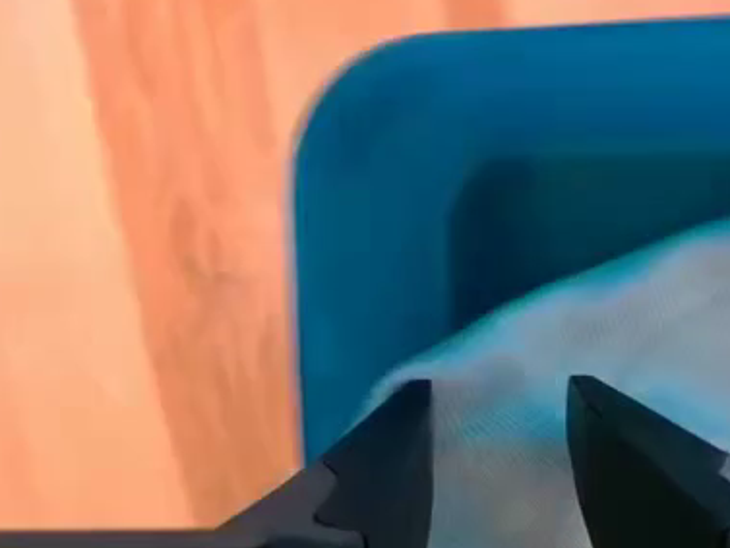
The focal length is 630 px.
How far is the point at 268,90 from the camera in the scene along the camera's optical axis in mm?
155

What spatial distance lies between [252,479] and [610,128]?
12.3 centimetres

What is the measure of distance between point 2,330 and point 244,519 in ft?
0.488

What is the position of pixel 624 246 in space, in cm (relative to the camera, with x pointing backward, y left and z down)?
(-13.3, -5.7, -0.6)

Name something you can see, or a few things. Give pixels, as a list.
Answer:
- teal bin (392,117)

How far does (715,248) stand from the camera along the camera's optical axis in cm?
12.4

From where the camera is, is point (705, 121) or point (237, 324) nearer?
point (705, 121)

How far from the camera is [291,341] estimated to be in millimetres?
160

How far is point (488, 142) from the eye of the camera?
13.6 centimetres

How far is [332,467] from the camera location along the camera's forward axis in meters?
0.072

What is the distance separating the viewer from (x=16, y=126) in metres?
0.174

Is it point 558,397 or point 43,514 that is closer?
point 558,397

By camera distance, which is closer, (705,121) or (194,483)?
(705,121)

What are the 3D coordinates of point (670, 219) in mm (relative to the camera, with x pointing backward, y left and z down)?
(-129, -66, -12)

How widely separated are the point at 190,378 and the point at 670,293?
0.120 meters

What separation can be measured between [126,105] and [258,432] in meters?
0.089

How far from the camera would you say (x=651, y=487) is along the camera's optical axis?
0.067 metres

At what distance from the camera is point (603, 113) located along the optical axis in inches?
5.03
